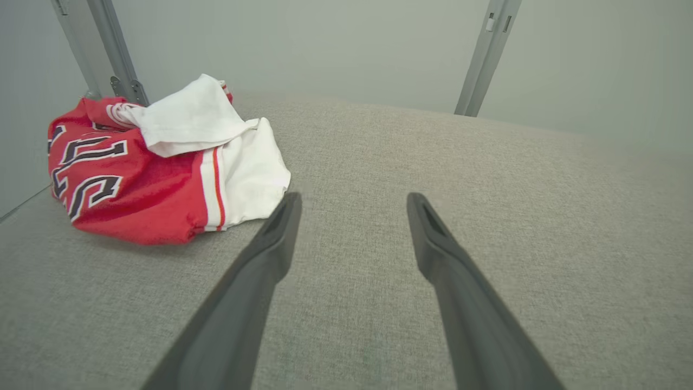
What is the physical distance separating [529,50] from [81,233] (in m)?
0.873

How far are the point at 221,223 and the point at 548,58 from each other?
81.5 cm

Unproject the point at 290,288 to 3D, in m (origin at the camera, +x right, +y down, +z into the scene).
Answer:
(-0.037, 0.063, 0.179)

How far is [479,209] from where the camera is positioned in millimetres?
241

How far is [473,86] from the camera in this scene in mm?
685

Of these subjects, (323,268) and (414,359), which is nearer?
(414,359)

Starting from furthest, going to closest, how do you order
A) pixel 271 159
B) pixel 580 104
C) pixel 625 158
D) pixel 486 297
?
pixel 580 104 > pixel 625 158 > pixel 271 159 > pixel 486 297

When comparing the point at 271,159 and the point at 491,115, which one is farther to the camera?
the point at 491,115

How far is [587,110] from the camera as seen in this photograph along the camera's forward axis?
680 millimetres

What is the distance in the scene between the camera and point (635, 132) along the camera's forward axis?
693 mm

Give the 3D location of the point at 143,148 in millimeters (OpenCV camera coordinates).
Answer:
(-162, -37, 205)

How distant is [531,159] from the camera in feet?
1.033

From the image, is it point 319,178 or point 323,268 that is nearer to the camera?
point 323,268

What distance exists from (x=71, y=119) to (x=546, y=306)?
43.8 cm

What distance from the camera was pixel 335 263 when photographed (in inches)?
7.61

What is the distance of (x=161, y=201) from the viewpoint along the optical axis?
0.644 feet

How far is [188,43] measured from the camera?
0.707 meters

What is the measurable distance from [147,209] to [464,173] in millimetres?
287

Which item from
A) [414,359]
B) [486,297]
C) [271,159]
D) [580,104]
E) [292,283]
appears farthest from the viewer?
[580,104]

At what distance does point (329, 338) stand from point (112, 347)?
126 millimetres

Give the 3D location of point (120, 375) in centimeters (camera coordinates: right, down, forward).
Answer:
(-12.5, 10.0, 14.1)

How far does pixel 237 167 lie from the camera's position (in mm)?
249
